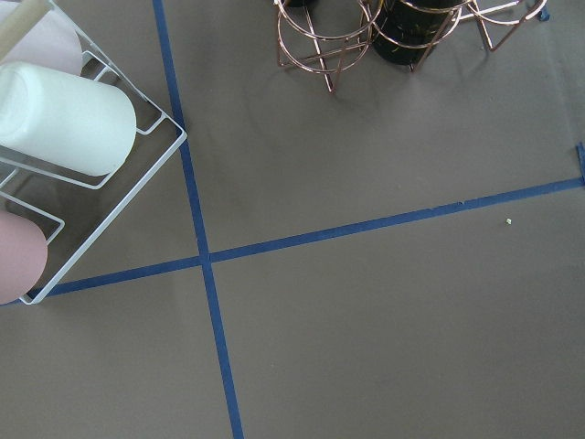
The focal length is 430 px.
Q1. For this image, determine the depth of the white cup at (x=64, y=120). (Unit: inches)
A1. I'd estimate 11.3 in.

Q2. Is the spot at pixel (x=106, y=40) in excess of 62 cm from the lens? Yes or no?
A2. No.

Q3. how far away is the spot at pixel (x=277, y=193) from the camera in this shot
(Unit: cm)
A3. It's 43.1 cm away.

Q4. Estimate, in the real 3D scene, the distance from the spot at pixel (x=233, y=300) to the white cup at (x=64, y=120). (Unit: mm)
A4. About 220 mm apart.

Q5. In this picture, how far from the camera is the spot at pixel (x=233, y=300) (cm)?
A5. Looks like 42.1 cm.

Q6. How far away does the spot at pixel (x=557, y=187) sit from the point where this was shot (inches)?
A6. Looks like 17.2 in.

